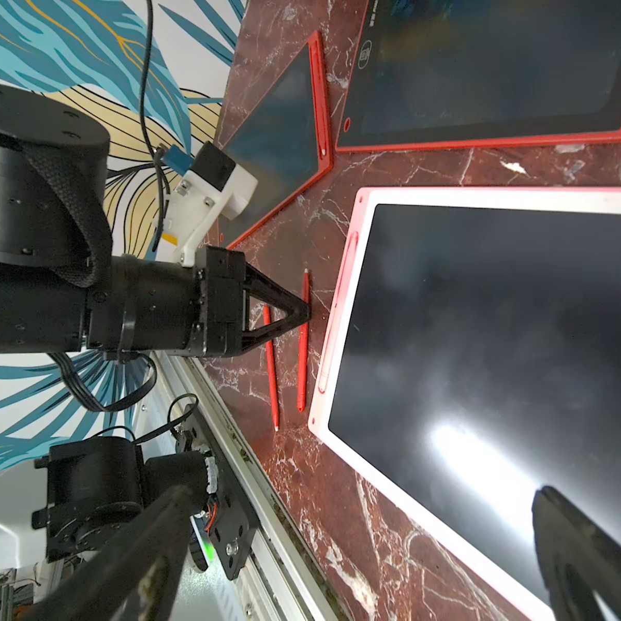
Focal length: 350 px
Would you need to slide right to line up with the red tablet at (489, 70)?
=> Yep
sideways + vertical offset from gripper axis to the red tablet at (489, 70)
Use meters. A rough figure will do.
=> Move the gripper 0.08 m to the right and 0.11 m up.
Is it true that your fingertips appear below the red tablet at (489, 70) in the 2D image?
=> Yep.
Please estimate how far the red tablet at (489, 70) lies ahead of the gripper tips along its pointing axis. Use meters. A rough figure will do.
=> The red tablet at (489, 70): 0.18 m.
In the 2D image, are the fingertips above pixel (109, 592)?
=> Yep.
